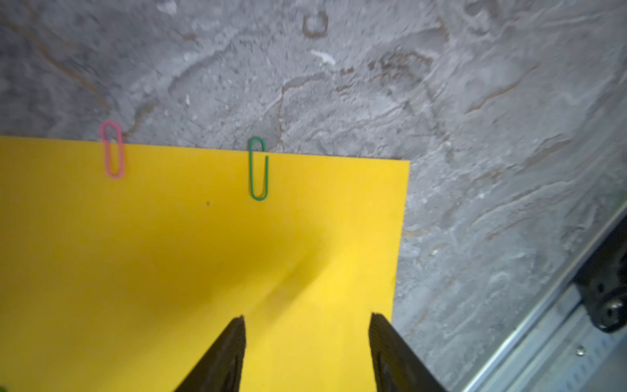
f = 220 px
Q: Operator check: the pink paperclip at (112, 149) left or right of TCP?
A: Left
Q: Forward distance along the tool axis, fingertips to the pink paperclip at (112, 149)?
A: 26 mm
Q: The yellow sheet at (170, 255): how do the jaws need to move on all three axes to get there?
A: 64 mm left / 21 mm up / 18 mm forward
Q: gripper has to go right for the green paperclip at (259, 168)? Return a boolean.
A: False
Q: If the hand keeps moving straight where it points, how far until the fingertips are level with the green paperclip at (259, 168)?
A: 38 mm
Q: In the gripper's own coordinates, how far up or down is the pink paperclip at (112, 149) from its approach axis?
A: 65 mm up
